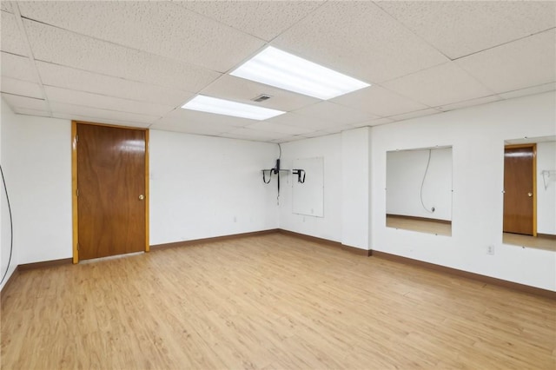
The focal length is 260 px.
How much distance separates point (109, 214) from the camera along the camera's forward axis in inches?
181

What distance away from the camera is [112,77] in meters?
2.49

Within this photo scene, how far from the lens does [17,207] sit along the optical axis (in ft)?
12.6

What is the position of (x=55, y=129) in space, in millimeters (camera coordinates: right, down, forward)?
(-3585, -887, 4141)

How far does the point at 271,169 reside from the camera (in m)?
6.48

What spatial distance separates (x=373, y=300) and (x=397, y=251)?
1.70 meters

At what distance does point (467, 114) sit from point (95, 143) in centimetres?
588

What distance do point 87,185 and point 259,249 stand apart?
10.7 feet

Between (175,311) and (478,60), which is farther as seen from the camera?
(175,311)

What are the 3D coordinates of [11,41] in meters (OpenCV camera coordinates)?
(-1.90, -1.03, 1.84)

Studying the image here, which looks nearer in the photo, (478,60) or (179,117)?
(478,60)

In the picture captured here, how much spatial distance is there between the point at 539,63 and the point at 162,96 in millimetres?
3739

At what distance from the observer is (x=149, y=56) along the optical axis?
207cm

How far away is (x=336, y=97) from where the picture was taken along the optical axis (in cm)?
311

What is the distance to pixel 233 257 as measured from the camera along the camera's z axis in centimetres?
465

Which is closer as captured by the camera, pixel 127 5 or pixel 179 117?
pixel 127 5

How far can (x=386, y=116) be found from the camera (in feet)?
13.2

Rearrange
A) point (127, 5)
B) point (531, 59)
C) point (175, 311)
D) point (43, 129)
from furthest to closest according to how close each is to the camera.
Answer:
point (43, 129) > point (175, 311) > point (531, 59) > point (127, 5)

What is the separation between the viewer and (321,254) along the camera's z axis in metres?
4.92

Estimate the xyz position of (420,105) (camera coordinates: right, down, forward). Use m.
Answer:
(1.89, -1.06, 3.43)

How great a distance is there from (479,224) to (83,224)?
608 cm

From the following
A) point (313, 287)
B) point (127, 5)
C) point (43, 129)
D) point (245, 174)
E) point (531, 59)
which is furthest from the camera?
point (245, 174)

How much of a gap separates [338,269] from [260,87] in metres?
2.91
